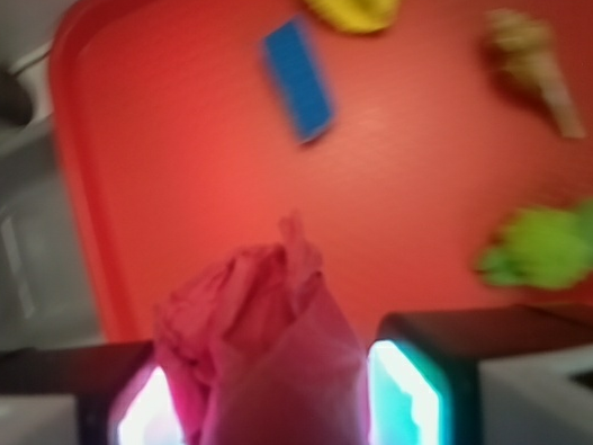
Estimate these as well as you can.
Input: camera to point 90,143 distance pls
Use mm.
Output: 250 millimeters
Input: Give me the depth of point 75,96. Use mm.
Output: 248 millimeters
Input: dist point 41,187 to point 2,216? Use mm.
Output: 42 millimeters
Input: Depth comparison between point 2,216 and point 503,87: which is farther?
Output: Point 2,216
